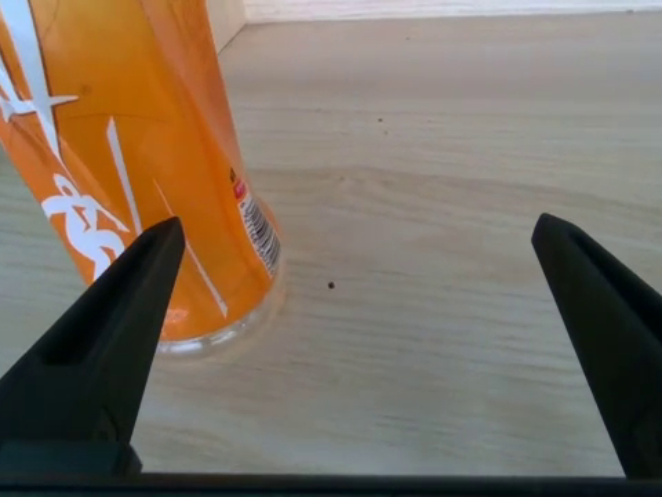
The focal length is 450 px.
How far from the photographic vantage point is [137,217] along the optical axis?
0.387 ft

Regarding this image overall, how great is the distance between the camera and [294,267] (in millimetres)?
199

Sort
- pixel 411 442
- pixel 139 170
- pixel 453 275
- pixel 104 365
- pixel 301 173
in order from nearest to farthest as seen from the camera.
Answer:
pixel 104 365
pixel 139 170
pixel 411 442
pixel 453 275
pixel 301 173

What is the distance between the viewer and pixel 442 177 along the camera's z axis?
0.232m

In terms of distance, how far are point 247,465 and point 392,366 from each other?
58mm

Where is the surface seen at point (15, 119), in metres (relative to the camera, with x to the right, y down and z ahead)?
(-0.069, -0.028, 0.098)

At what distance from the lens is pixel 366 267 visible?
19.5cm

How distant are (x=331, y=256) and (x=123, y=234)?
0.099 m

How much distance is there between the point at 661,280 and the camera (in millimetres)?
174

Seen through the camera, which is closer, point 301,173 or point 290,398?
point 290,398

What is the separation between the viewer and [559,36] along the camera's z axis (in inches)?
12.94

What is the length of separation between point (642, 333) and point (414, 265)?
114 mm

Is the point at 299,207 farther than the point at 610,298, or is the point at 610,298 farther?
the point at 299,207

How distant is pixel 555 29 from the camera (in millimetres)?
336

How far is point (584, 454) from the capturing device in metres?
0.133

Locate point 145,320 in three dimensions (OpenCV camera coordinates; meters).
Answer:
(-0.040, 0.016, 0.096)

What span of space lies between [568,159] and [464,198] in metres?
0.063

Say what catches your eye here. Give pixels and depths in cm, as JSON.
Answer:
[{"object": "orange bottle", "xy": [124, 152], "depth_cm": 10.5}]
